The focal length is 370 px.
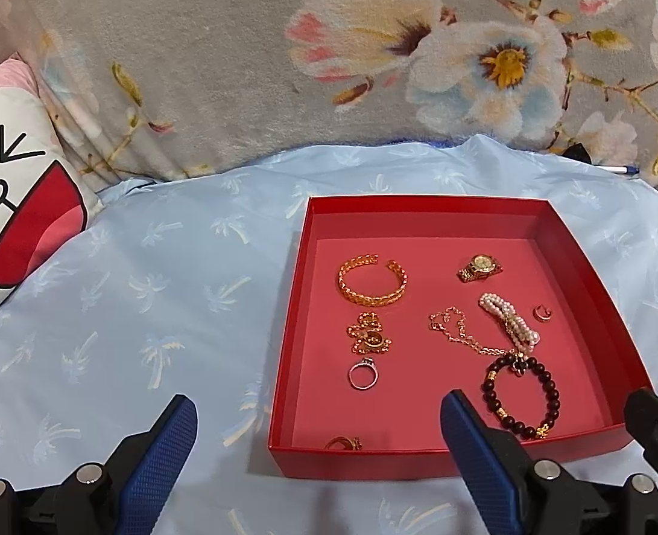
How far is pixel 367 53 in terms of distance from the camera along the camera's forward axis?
384mm

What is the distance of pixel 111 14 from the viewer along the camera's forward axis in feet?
1.03

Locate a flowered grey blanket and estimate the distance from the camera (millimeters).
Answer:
(225, 35), 361 millimeters

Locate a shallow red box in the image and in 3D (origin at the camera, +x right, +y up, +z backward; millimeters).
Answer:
[427, 206], at (94, 59, -342)

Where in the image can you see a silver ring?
(362, 375)

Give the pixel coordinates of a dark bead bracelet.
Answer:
(522, 399)

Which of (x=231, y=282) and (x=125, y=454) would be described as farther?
(x=231, y=282)

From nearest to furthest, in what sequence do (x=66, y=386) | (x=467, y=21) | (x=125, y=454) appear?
(x=125, y=454) → (x=66, y=386) → (x=467, y=21)

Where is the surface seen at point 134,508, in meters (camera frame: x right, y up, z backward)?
(-0.043, -0.052, -0.061)

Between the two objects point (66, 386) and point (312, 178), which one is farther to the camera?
point (312, 178)

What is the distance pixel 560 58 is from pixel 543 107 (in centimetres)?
8.0

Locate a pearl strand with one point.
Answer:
(509, 320)

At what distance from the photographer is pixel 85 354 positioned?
273 mm

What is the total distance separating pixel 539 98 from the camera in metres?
0.40

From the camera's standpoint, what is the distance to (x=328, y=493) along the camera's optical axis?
0.614 ft

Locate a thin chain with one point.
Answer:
(461,331)

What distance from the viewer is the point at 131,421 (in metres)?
0.23

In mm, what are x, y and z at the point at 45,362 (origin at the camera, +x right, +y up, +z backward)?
(-265, -84, -265)

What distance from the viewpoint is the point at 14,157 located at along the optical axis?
325 mm

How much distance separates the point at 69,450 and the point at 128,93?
42.6 centimetres

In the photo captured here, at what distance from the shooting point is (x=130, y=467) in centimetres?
6.8

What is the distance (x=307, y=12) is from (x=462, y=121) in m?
0.24

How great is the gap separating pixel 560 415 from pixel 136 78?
56.4 cm
